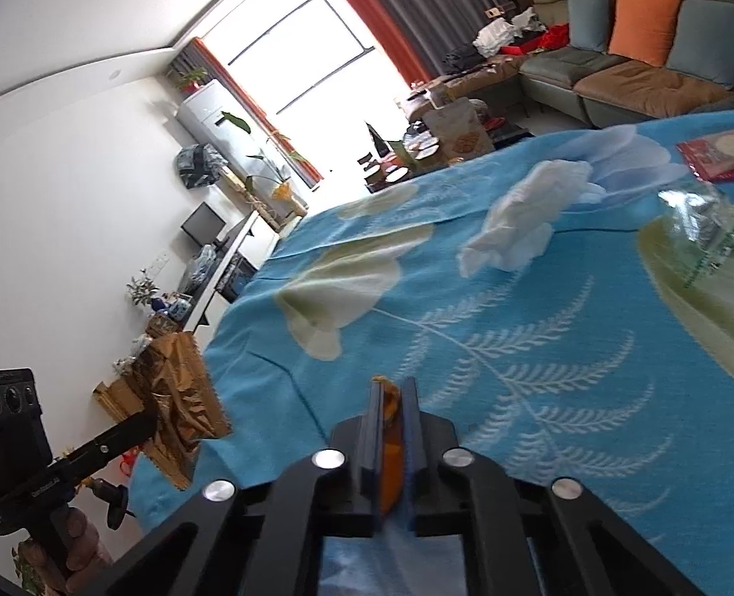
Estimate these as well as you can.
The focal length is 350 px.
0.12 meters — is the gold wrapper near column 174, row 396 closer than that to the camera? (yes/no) no
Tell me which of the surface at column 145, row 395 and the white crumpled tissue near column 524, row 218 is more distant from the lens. As for the surface at column 145, row 395 and the white crumpled tissue near column 524, row 218, the farther away is the surface at column 145, row 395.
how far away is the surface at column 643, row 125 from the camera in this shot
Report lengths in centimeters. The surface at column 643, row 125 lies at roughly 18.8 centimeters from the camera.
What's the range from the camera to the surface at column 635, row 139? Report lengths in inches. In this image, the depth of the surface at column 635, row 139 is roughly 7.3 inches.
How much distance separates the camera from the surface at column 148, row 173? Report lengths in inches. From the lens, the surface at column 148, row 173 is about 92.2 inches away.
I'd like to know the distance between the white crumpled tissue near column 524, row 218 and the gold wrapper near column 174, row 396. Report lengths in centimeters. The white crumpled tissue near column 524, row 218 and the gold wrapper near column 174, row 396 sit about 21.9 centimeters from each other.
